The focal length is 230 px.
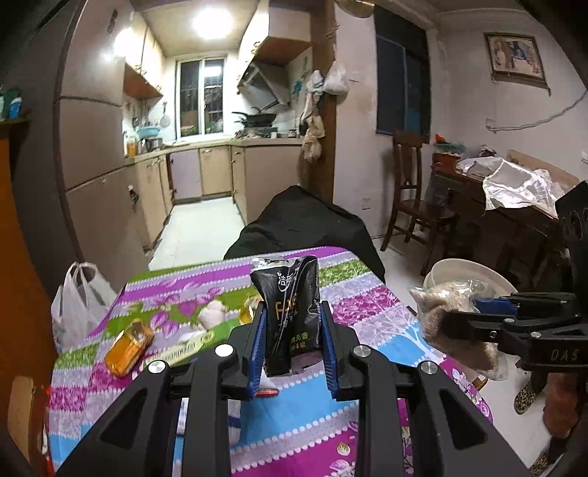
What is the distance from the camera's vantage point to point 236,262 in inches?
21.08

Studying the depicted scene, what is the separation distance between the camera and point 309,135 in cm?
140.4

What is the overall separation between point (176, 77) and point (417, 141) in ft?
11.011

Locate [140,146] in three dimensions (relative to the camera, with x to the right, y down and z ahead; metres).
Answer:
(-1.899, -1.281, 2.111)

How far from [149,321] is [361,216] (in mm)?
1649

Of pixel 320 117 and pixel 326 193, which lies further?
pixel 326 193

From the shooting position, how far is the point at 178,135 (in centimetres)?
279.6

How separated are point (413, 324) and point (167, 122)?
142.69 inches

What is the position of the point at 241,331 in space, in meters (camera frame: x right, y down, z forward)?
(-0.024, 0.037, 0.097)

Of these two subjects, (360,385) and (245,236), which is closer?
(360,385)

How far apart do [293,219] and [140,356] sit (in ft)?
3.815

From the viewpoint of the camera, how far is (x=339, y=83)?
44.18 inches

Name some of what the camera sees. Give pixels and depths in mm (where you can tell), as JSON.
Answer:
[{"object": "black packet", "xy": [289, 312], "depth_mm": 116}, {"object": "kitchen window", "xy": [200, 99]}, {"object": "striped tablecloth", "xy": [368, 305], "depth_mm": 407}, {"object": "black-draped chair", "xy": [305, 224], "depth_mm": 1299}]

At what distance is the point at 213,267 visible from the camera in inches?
20.22

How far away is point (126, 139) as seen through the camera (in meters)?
1.881

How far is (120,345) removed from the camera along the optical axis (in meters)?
0.259

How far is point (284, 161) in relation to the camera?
160.7cm

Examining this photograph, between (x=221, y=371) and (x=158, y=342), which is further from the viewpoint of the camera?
(x=158, y=342)
